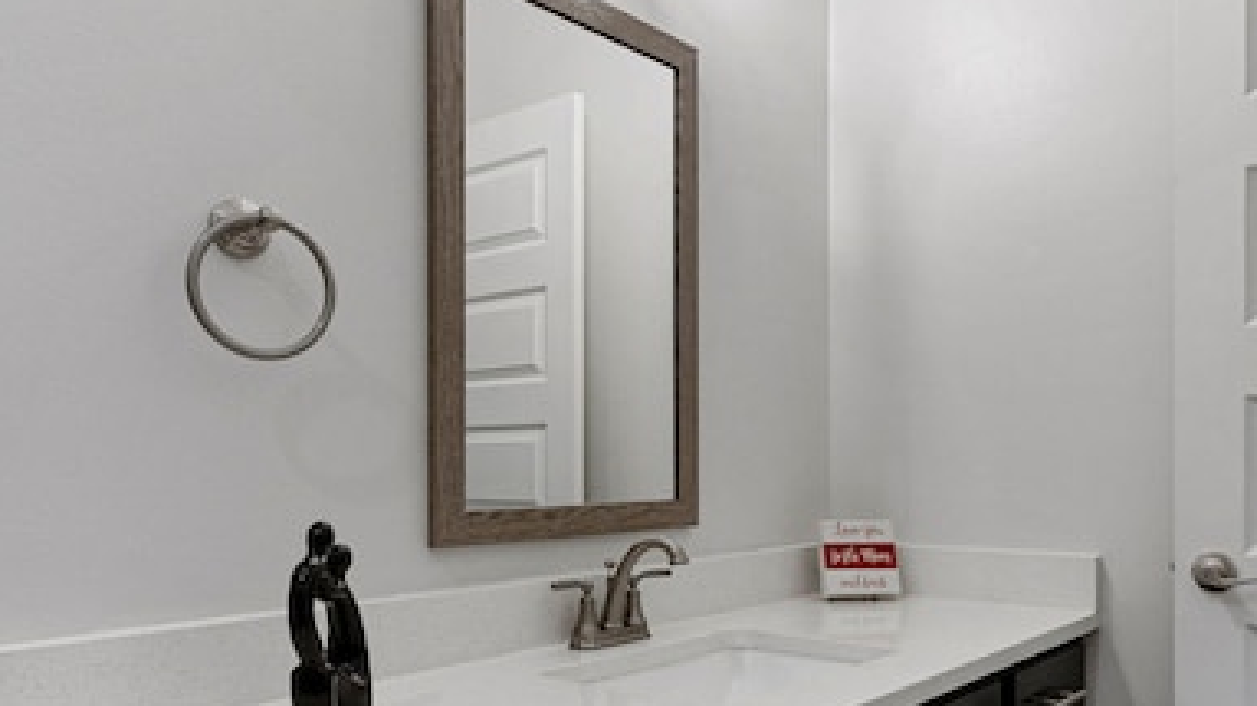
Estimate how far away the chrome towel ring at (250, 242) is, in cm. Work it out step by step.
Edge pixels: (257, 202), (257, 363)
True span ≈ 18.7 cm
Span in pixels = 363 - 202 = 161 px
Focal length ≈ 1000 px
Distance = focal length * true span / span in pixels = 1000 * 18.7 / 161 = 116.1 cm
